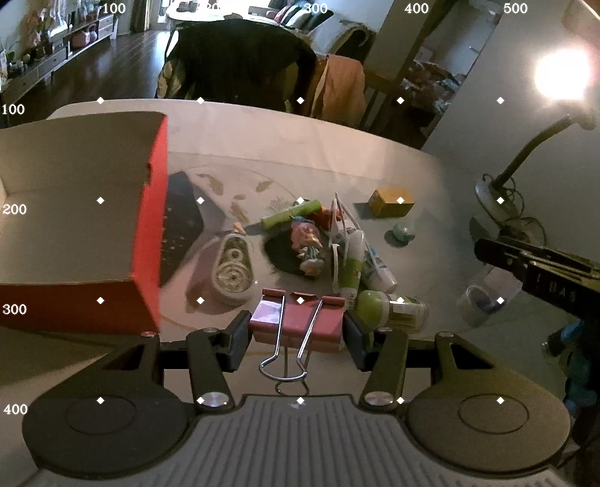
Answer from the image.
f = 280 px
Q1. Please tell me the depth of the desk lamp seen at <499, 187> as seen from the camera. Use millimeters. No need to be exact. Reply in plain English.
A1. Estimated at 612 millimetres.

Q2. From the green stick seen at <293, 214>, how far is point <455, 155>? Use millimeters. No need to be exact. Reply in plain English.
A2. Best guess: 1005 millimetres.

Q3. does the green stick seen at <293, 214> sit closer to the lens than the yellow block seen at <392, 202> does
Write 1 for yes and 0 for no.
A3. 1

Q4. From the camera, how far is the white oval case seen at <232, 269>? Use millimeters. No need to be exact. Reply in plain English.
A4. About 281 millimetres.

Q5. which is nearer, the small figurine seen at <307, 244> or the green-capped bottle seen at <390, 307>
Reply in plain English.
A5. Pretty sure it's the green-capped bottle.

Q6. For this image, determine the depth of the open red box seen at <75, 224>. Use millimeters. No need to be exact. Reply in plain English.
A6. The depth is 257 millimetres.

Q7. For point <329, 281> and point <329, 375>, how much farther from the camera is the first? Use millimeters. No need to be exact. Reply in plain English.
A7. I'd say 66 millimetres.

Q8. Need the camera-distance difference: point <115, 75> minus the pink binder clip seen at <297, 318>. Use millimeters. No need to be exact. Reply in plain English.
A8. Point <115, 75> is 1773 millimetres farther back.

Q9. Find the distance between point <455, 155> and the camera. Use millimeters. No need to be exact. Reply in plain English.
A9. Somewhere near 1000 millimetres.

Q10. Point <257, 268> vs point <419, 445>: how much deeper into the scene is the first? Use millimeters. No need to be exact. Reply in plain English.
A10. Something like 264 millimetres.

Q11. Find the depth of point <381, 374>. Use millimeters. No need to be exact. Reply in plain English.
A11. 71 millimetres from the camera.

